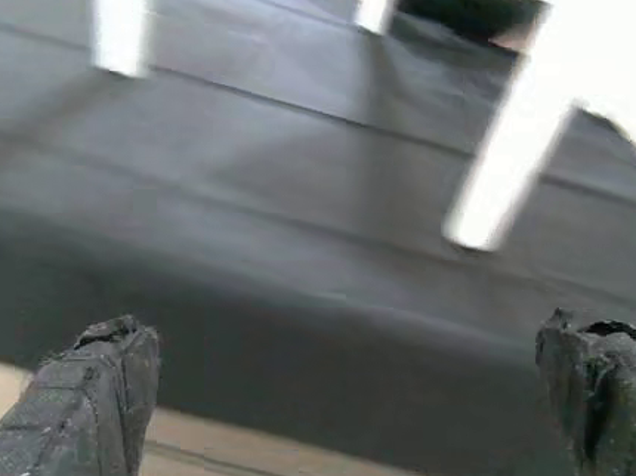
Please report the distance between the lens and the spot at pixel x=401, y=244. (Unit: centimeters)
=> 40.3 centimeters
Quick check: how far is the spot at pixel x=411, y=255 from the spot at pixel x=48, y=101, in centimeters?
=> 30.7 centimeters
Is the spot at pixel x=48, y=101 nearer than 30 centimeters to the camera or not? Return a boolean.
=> false
